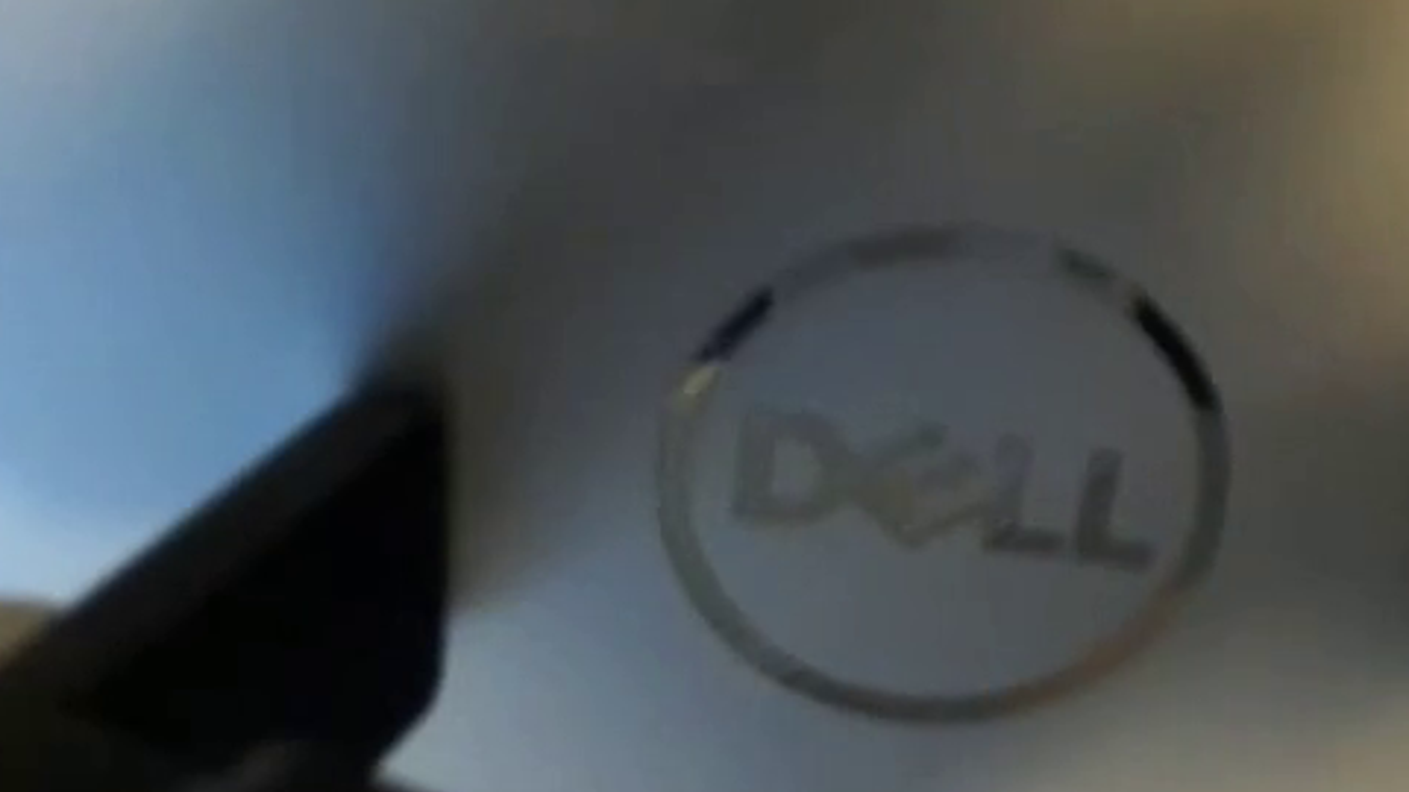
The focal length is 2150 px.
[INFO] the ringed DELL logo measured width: 3.9 cm
